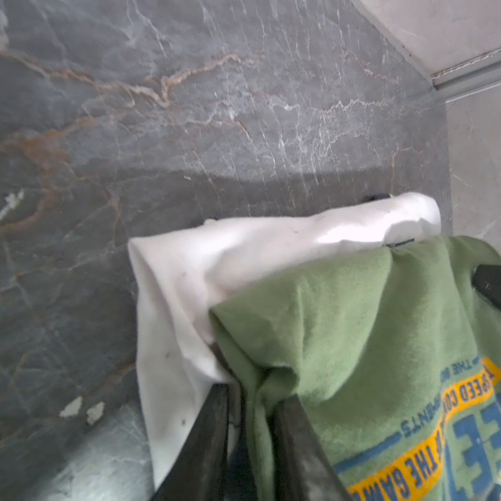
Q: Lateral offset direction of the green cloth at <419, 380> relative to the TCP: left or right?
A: right
